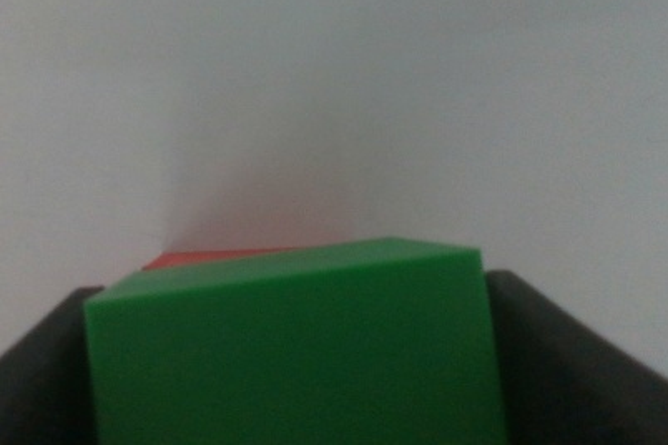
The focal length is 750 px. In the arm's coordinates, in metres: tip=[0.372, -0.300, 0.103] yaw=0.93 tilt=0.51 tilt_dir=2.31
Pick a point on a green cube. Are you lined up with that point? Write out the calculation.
Green cube: at (306, 346)
Spot straight below the gripper: (311, 330)
Offset right in the image ≈ -0.003 m
Offset up in the image ≈ 0.000 m
Image right, in the arm's axes = (cos(yaw), sin(yaw)) = (cos(0.93), sin(0.93)) = (0.598, 0.802)
Image up, in the arm's axes = (-sin(yaw), cos(yaw)) = (-0.802, 0.598)
Move = offset right × image right + offset up × image up = -0.003 × (0.598, 0.802) + 0.000 × (-0.802, 0.598) = (-0.002, -0.002) m
Target = tip + move = (0.372, -0.300) + (-0.002, -0.002) = (0.370, -0.302) m
Length of the move = √((-0.002)² + (-0.002)²) = 0.003 m
Lined up (within 0.02 m)? 0.003 < 0.02, so yes
